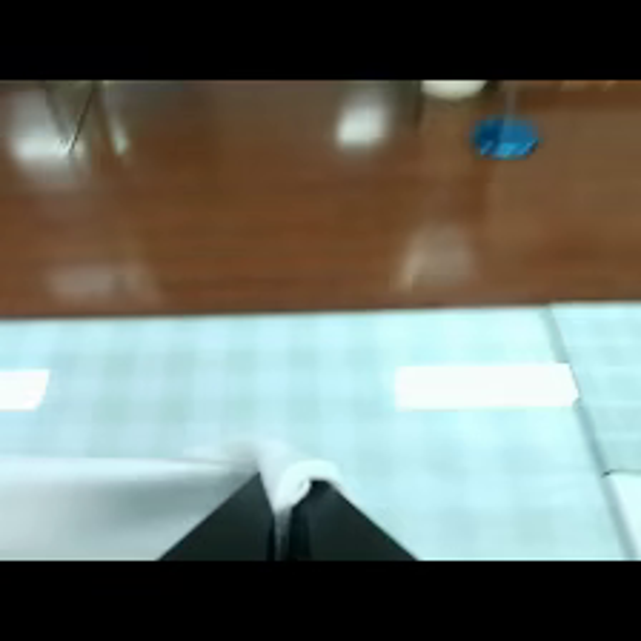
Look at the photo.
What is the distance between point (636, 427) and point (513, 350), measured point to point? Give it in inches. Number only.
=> 6.0
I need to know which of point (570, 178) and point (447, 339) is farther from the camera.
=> point (570, 178)
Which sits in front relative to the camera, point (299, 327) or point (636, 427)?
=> point (636, 427)
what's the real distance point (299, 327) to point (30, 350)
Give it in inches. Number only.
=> 13.2
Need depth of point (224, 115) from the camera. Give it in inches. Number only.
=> 43.9
